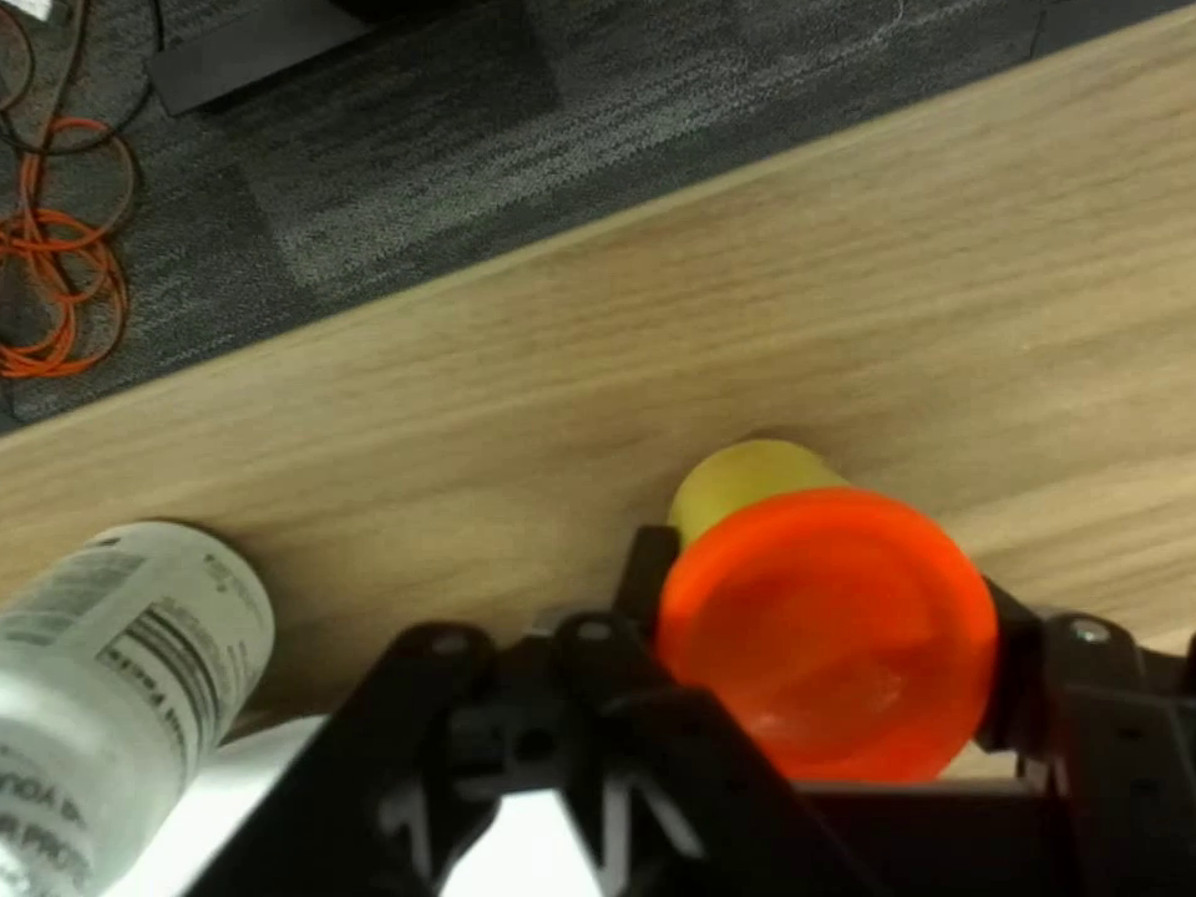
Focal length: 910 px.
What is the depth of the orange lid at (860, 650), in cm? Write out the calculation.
Actual size ≈ 5.1 cm
Opposite edges: (718, 522), (964, 743)
Size in pixels = √((964 − 718)² + (743 − 522)²) = 331 px
Distance from the camera = focal length × actual size / size in pixels = 910 × 5.1 / 331 = 14.0 cm
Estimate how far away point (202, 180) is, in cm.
119.4
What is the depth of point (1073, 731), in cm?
9.6
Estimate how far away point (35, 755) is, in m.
0.13
